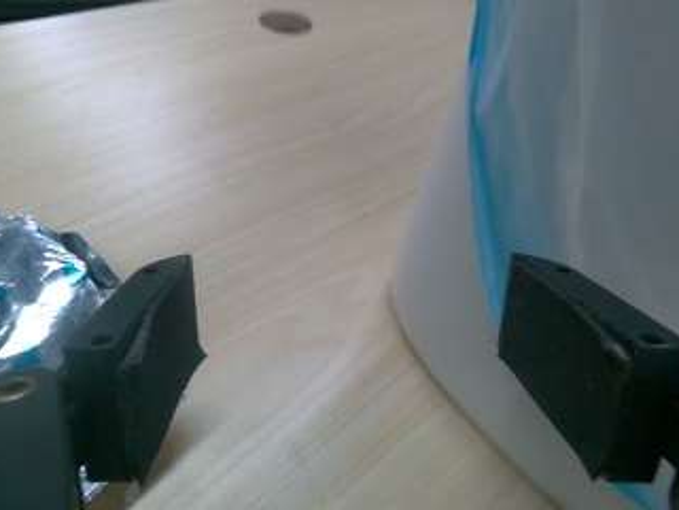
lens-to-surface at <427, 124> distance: 34.3 centimetres
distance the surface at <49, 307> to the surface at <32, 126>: 14.6 centimetres
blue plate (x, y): Can't see any blue plate
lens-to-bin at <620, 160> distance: 9.5 centimetres
